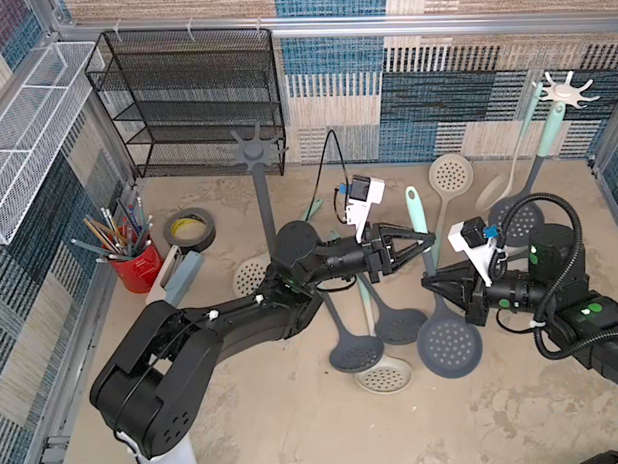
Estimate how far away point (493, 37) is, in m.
1.006
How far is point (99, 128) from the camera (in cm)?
109.9
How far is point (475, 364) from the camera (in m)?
0.767
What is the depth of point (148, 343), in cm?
49.8
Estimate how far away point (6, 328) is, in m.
0.816
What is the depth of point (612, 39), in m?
1.013
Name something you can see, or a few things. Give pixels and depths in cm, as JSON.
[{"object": "white skimmer", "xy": [450, 175], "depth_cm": 117.5}, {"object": "black wire mesh shelf", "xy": [181, 100], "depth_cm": 110.2}, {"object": "black tape roll", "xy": [210, 226], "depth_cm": 108.8}, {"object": "red pencil cup", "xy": [136, 263], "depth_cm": 93.2}]
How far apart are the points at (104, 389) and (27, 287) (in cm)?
50.4
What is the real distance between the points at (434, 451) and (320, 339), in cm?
27.8
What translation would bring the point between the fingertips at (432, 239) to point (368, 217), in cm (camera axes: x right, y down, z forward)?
-9.5, -3.2, -1.5
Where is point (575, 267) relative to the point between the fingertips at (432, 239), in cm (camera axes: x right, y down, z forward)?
15.8, 3.0, -11.3
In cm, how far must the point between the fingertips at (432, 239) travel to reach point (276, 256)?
23.2
